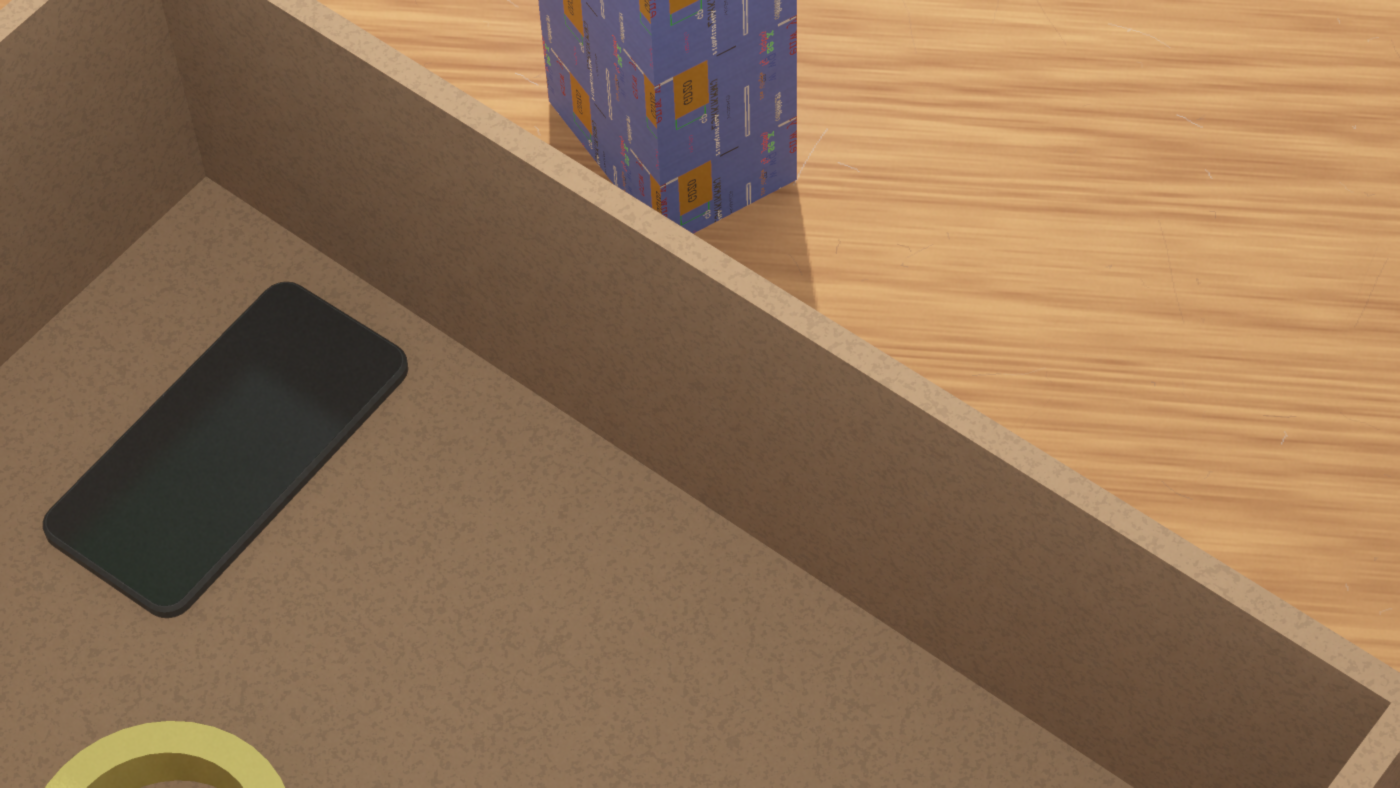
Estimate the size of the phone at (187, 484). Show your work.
True span ≈ 15.7 cm
Endpoints: (100, 578), (348, 315)
Span in pixels = √((348 - 100)² + (578 - 315)²) = 361 px
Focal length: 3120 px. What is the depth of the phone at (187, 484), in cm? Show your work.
Distance from the camera = focal length · true span / span in pixels = 3120 · 15.7 / 361 = 135.7 cm
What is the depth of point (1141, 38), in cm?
141.8
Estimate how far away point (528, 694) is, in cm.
123.6
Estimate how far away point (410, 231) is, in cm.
128.3
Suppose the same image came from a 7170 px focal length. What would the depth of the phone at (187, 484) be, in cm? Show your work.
Distance from the camera = focal length · true span / span in pixels = 7170 · 15.7 / 361 = 311.8 cm
